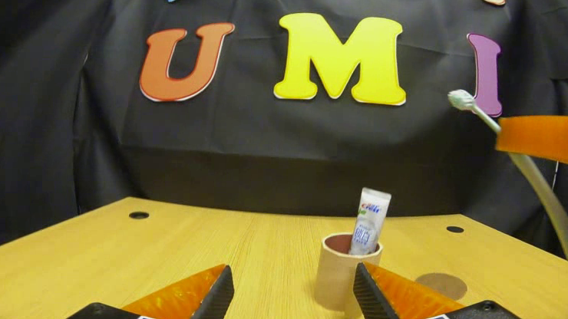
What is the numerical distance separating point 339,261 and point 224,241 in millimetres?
271

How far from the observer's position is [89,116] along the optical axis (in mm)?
633

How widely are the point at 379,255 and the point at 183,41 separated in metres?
0.786

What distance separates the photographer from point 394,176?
0.597 metres

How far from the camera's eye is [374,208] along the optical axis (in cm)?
25.7

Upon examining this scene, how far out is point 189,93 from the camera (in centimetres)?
62.7

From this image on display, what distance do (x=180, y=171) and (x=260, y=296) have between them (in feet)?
1.563

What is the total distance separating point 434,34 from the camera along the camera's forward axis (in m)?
0.539

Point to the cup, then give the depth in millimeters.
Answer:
(338, 278), 229 millimeters

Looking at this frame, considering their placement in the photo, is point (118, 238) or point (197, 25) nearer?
point (118, 238)

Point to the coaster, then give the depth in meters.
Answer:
(442,284), 0.271 meters

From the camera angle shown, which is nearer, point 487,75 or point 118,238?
point 118,238

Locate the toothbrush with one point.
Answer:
(531, 181)

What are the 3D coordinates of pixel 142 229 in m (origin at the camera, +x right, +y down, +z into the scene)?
(-0.296, 0.161, 0.430)

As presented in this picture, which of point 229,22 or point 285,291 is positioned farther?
point 229,22

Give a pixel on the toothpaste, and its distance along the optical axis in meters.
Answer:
[371,231], 0.256 meters

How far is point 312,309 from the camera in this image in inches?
9.53

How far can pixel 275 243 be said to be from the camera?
44.6 centimetres

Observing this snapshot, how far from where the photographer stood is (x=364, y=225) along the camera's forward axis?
0.863 feet

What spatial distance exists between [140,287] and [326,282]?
23.8 cm

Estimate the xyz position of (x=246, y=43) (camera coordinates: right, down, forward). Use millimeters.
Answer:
(-109, -370, 612)
